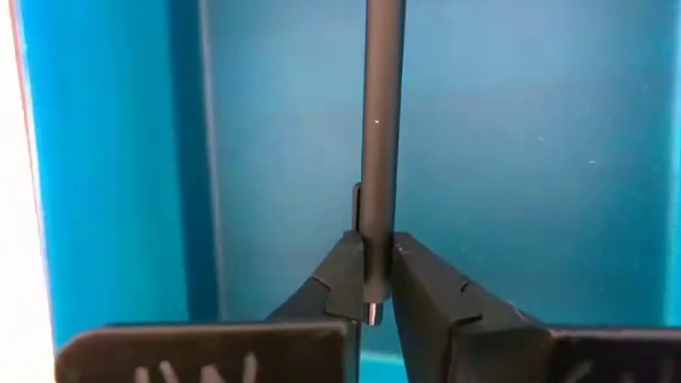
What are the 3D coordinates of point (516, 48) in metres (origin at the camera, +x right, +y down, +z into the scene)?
(0.059, -0.048, 0.122)

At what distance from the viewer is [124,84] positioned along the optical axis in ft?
0.39

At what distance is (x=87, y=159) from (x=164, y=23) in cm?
5.8

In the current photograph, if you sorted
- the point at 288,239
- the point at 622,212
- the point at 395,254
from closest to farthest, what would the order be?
1. the point at 395,254
2. the point at 622,212
3. the point at 288,239

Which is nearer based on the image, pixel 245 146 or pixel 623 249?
pixel 623 249

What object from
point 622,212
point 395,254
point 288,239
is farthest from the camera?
point 288,239

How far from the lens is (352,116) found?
0.456 feet

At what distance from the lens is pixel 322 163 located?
0.470ft

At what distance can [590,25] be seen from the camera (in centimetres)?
11.6

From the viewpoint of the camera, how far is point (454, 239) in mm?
134

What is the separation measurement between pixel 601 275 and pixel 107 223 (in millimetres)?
162

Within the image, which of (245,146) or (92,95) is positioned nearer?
(92,95)

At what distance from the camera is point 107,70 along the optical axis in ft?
0.37

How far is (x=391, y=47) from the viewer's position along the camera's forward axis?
0.09 m

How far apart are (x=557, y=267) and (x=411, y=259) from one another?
71 millimetres

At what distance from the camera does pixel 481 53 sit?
12.5 centimetres

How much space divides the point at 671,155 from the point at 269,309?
0.15m

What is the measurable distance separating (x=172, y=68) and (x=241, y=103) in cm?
2.7

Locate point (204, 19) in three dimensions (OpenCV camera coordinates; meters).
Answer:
(-0.055, -0.069, 0.149)

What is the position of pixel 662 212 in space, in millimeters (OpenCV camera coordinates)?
(104, 7, 117)

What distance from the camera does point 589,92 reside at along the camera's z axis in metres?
0.12

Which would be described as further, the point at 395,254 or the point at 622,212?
the point at 622,212

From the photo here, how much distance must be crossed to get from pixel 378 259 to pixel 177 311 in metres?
0.09
